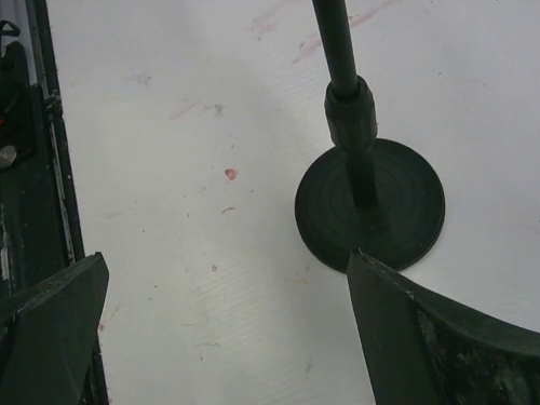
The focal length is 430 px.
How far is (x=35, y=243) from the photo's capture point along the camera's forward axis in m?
0.410

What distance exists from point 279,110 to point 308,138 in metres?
0.043

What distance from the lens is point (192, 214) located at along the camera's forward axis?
37.3 cm

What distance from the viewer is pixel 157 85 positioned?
0.447 metres

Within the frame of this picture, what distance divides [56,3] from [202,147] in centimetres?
36.0

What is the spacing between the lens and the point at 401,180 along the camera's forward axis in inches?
12.55

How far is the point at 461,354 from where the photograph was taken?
0.075 metres

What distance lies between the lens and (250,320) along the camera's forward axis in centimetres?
32.3

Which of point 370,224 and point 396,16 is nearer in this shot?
point 370,224

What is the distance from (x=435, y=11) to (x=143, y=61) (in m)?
0.302

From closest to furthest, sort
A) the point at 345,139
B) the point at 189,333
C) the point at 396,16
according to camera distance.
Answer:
the point at 345,139 < the point at 189,333 < the point at 396,16

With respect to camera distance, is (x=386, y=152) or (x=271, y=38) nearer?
(x=386, y=152)

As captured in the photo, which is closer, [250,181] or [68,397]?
[68,397]

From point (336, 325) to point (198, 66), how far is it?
29.5cm

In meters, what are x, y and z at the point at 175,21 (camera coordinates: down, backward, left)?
(-0.207, -0.480, 0.108)

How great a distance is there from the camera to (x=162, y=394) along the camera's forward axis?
1.041ft

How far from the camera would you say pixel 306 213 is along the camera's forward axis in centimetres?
33.4

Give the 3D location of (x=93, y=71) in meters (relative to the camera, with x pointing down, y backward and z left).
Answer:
(-0.154, -0.487, 0.208)

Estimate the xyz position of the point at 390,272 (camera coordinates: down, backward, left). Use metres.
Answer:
(0.020, -0.124, -0.034)

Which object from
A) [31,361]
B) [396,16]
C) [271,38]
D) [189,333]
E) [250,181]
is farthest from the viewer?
[271,38]

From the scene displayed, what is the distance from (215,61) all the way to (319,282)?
0.255 m

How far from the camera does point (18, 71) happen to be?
51.5cm

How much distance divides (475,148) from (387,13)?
160 millimetres
